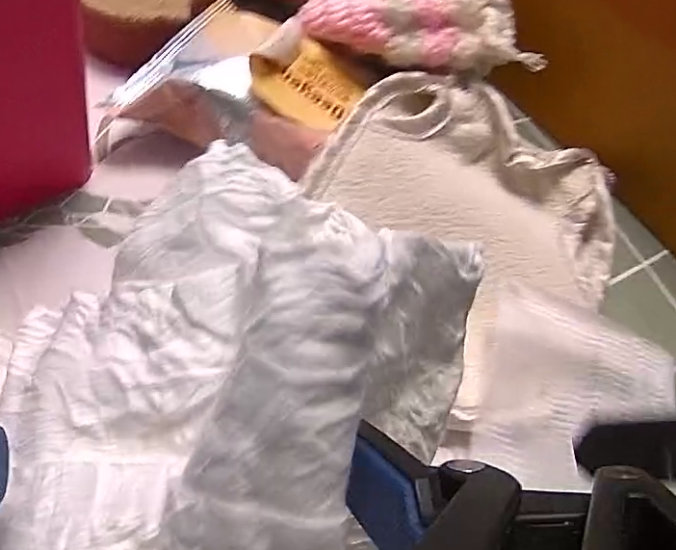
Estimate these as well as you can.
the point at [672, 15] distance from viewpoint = 26.8 centimeters
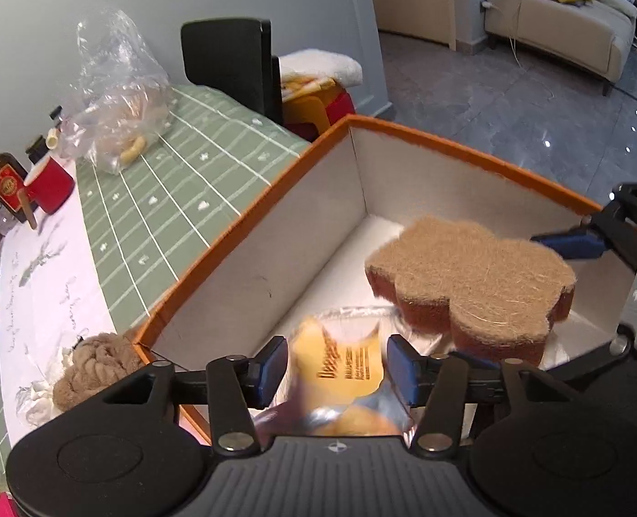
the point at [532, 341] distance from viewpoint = 12.8 centimeters
